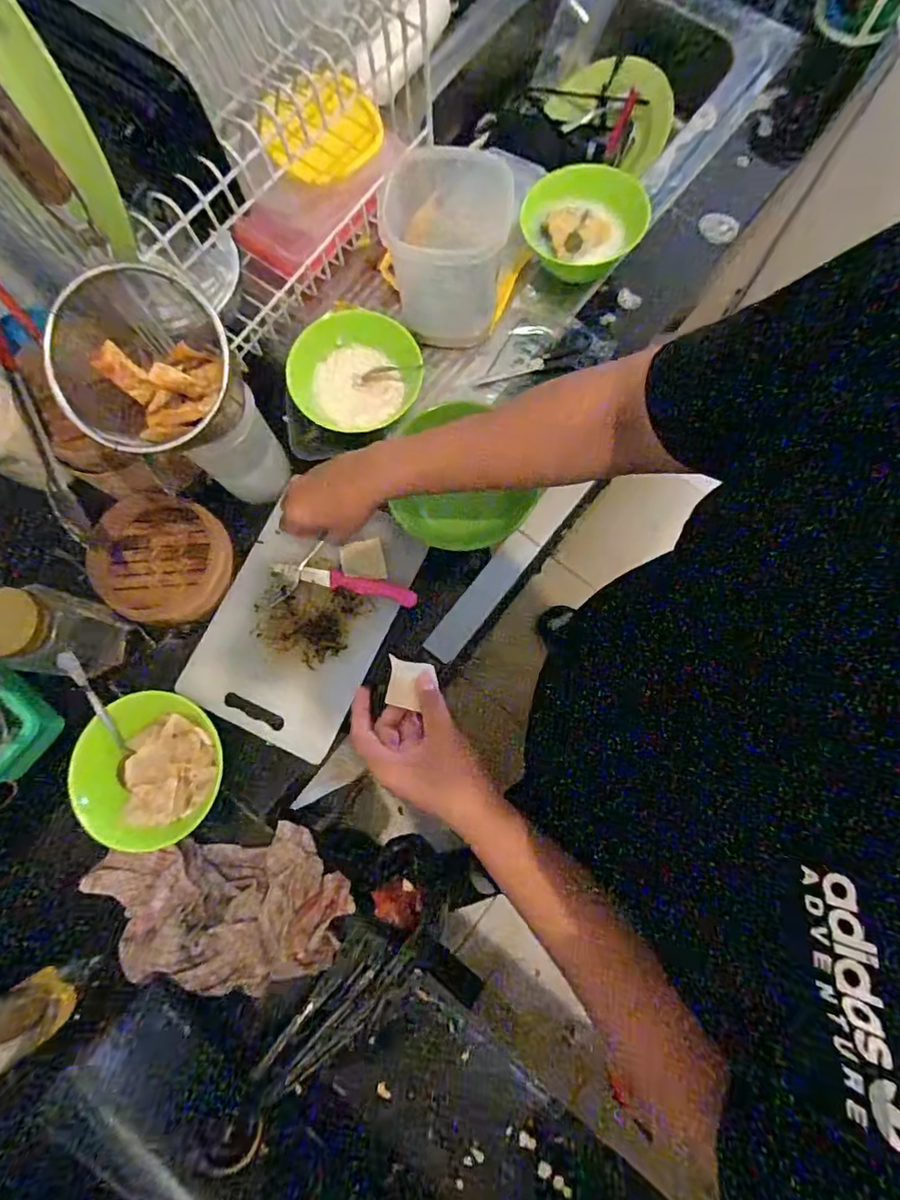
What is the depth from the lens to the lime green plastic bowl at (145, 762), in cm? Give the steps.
Opposite edges: (145, 691), (144, 853)
Real span across the line of sight ≈ 17.0 cm
Span in the image = √((145 − 144)² + (853 − 691)²) = 162 px
Focal length ≈ 560 px
Depth = focal length × real span ÷ span in the image = 560 × 17.0 ÷ 162 = 58.8 cm
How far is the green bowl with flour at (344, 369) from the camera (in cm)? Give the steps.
Opposite edges: (285, 373), (423, 373)
Real span across the line of sight ≈ 16.7 cm
Span in the image = 423 − 285 = 138 px
Depth = focal length × real span ÷ span in the image = 560 × 16.7 ÷ 138 = 67.8 cm
